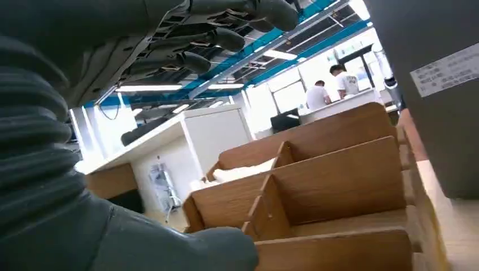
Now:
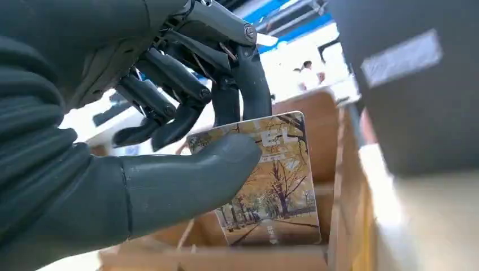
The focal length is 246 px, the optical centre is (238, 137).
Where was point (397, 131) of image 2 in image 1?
[451, 147]
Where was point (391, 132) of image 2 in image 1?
[443, 148]
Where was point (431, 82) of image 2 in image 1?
out of view
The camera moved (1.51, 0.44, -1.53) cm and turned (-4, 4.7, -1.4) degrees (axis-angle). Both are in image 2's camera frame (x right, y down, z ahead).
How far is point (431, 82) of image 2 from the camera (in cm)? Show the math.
Same point in image 1: out of view, so can't triangulate
Depth ≈ 26.0 cm
